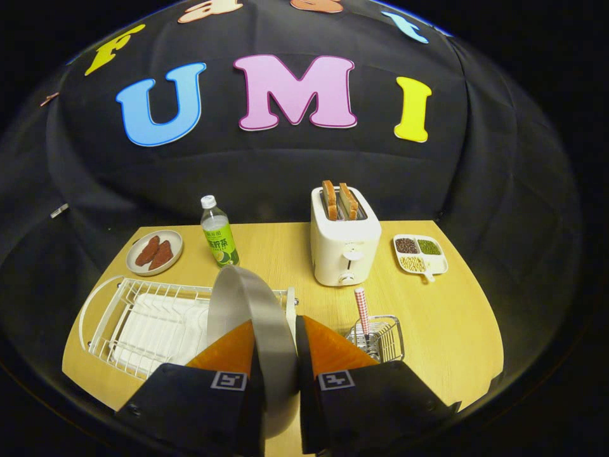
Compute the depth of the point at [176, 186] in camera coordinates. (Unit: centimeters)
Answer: 56.6
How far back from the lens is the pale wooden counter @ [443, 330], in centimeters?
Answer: 30.9
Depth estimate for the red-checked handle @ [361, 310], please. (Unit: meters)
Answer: 0.256
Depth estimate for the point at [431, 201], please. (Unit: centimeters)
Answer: 75.8
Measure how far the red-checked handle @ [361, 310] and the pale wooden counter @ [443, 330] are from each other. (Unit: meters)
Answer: 0.252
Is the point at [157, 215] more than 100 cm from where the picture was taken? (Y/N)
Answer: N
